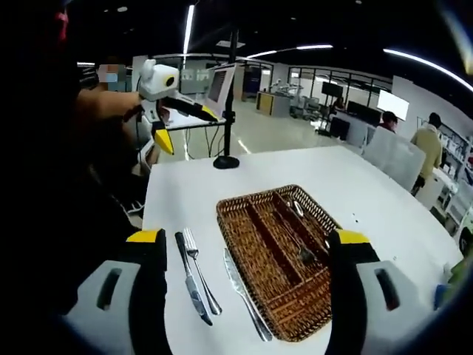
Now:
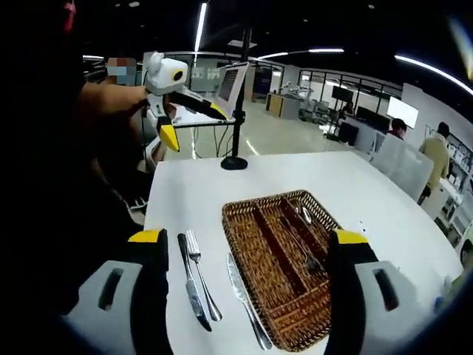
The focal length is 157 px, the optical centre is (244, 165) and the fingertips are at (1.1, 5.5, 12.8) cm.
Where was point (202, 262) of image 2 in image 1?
[199, 258]
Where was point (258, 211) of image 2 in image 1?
[251, 207]
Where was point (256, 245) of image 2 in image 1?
[251, 239]
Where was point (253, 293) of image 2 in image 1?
[250, 285]
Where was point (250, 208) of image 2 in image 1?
[243, 204]
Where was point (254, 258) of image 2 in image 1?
[249, 252]
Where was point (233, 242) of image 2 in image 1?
[228, 237]
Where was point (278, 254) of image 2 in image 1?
[272, 246]
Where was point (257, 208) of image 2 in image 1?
[250, 204]
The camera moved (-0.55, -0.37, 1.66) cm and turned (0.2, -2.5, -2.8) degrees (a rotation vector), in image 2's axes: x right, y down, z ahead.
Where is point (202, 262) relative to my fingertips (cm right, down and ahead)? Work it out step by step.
Match in image 1: (199, 258)
Lens distortion: too large to triangulate
Depth by eye: about 26.2 cm
Right of the camera: about -8.5 cm
Down from the camera: about 19.6 cm
Offset = (right, down, depth) - fingertips = (-8.5, 19.6, 26.2) - (1.1, 5.5, 12.8) = (-9.6, 14.1, 13.4) cm
Is that point where the fingertips would close? no
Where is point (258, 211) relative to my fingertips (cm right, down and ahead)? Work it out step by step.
Match in image 1: (251, 207)
Lens distortion: small
Corrected for the turn = (251, 207) rotated by (-0.2, 2.5, 2.8) degrees = (256, 208)
Disparity in y = 208 - 211 = -3 px, too small to triangulate
Depth by eye: about 36.3 cm
Right of the camera: about 3.3 cm
Down from the camera: about 11.2 cm
Offset = (right, down, depth) - fingertips = (3.3, 11.2, 36.3) - (1.1, 5.5, 12.8) = (2.2, 5.7, 23.5) cm
Is that point where the fingertips would close? no
